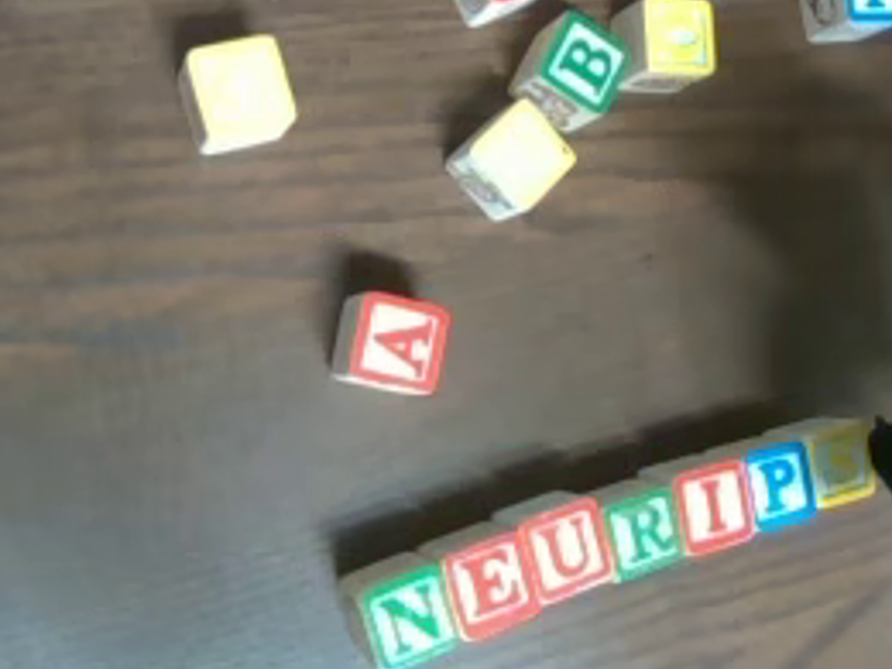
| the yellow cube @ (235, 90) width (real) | 33 mm. |
